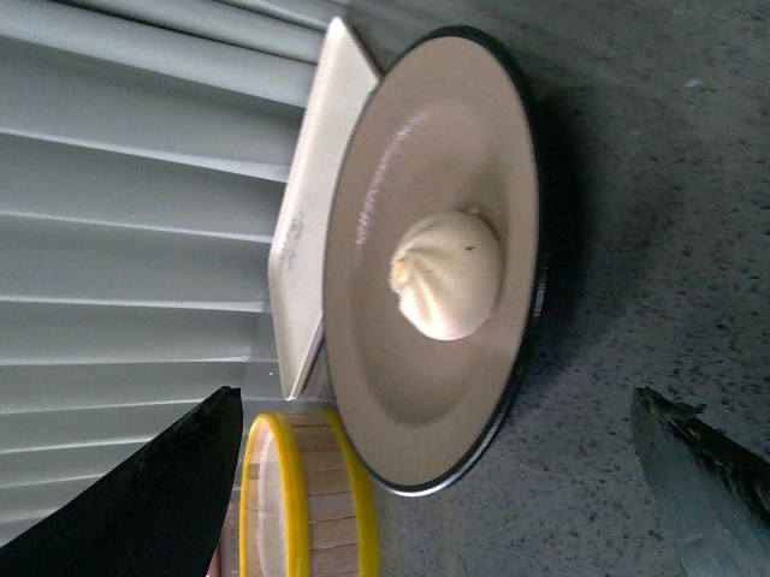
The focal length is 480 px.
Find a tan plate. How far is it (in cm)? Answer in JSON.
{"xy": [442, 141], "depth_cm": 24.8}
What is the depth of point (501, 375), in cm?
16.3
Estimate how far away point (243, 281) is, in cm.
80.3
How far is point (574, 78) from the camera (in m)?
0.200
